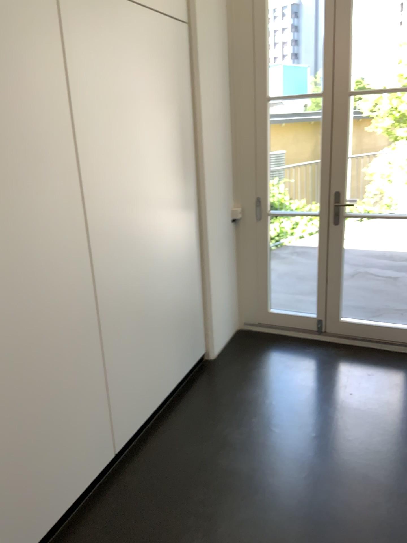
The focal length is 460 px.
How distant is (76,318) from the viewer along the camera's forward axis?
1.89m

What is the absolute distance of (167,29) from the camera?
239 centimetres

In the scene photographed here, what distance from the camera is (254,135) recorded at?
3219 mm

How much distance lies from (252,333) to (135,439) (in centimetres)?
146

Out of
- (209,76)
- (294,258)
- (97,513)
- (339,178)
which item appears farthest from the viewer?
(294,258)

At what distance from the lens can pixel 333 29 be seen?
2.78 meters

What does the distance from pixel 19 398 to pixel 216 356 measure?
1.83 metres

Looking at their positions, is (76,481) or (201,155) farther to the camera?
(201,155)

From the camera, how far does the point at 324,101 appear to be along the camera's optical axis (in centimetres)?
292

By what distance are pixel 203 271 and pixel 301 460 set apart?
1.33 metres

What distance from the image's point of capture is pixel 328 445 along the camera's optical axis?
7.50ft

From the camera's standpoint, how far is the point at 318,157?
3037mm

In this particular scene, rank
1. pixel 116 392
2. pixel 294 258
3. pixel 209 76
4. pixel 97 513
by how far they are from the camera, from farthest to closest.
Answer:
pixel 294 258
pixel 209 76
pixel 116 392
pixel 97 513

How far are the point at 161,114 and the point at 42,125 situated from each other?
914 millimetres

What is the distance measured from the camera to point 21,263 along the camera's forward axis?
1.58 metres

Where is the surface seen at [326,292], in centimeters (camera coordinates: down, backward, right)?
(20, -330, 90)

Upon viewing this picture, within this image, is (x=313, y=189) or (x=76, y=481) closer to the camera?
(x=76, y=481)

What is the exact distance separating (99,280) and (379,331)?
2131 mm

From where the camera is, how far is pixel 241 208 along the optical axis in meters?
3.35

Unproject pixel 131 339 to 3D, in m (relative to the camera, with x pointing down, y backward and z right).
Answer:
(0.37, -2.31, -0.36)

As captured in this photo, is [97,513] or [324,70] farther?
[324,70]

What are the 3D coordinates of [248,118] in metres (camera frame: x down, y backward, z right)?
(-1.03, -3.20, 0.32)

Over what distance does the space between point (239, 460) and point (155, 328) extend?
31.9 inches
